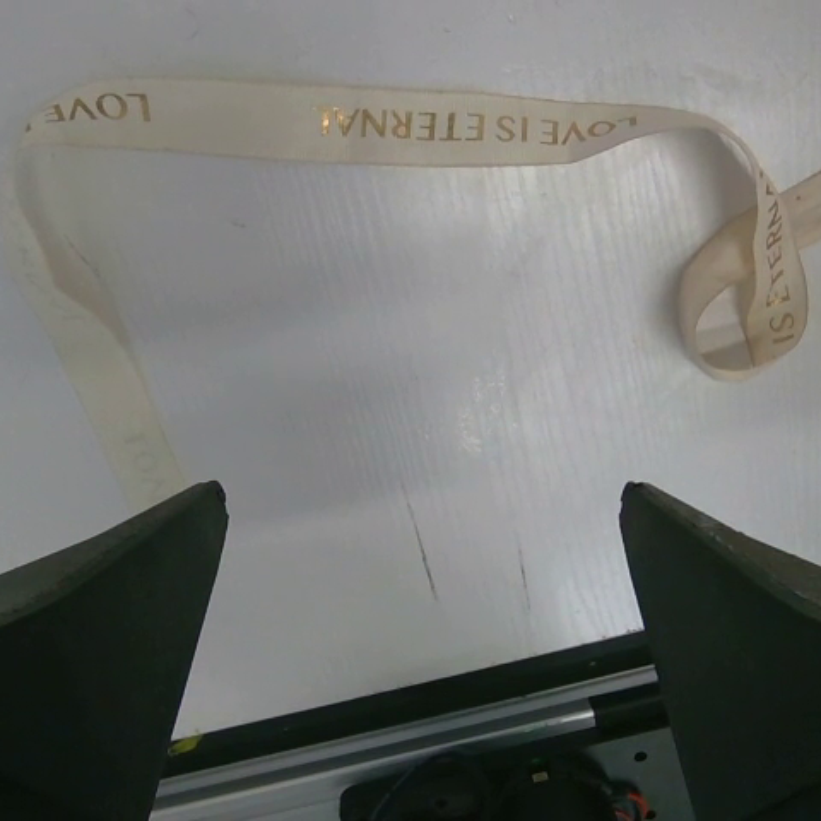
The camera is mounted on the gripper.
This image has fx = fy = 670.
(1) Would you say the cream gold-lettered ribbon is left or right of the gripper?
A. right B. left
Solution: B.
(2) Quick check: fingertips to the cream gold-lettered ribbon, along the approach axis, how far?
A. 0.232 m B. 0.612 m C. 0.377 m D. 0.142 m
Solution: D.
